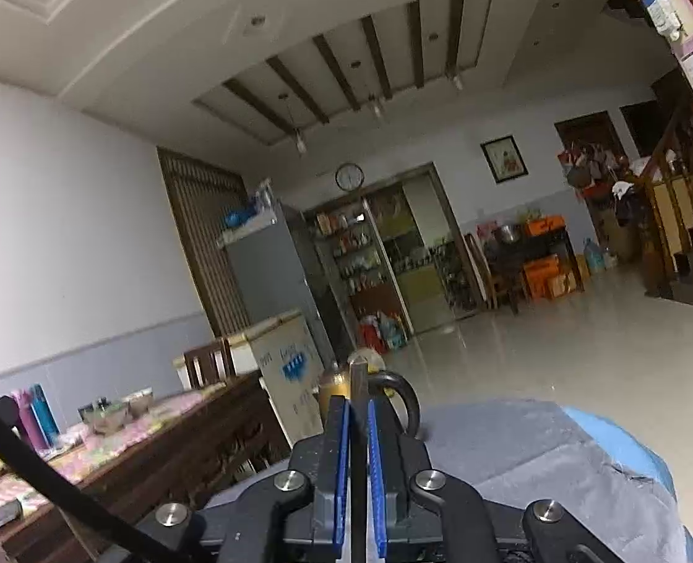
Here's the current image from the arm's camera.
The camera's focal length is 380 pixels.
- Estimate the distance from the camera to the point at (340,293).
A: 4.2 meters B: 2.3 meters
- A
- From the camera, how far is the point at (344,232)?
A: 2.5 meters B: 3.5 meters C: 5.0 meters D: 7.1 meters
- C
- When you look at this photo, can you tell me which of the two, the point at (542,301) or the point at (296,372), is positioned farther away from the camera that took it?
A: the point at (296,372) B: the point at (542,301)
- B
- Could you work out the distance between the point at (296,372) and the point at (644,391)?
A: 0.7 meters B: 1.2 meters C: 2.0 meters
- C
- distance camera the point at (339,126)
A: 2.7 meters B: 4.3 meters
- B
